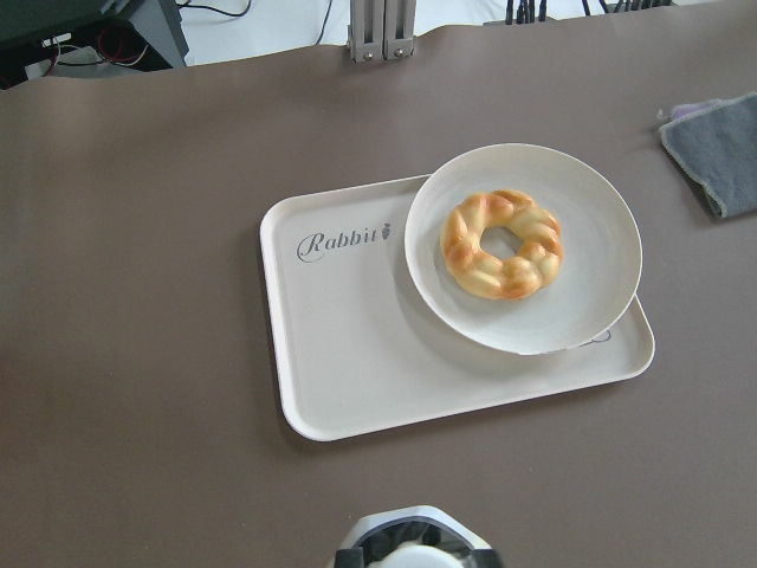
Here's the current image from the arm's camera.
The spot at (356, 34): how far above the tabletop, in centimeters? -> Roughly 3.6 cm.
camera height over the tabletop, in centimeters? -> Roughly 43.8 cm.
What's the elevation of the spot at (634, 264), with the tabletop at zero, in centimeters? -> Roughly 2.8 cm.
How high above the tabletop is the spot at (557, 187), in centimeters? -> Roughly 1.5 cm.
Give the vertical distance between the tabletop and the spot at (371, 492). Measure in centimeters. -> Roughly 0.0 cm.
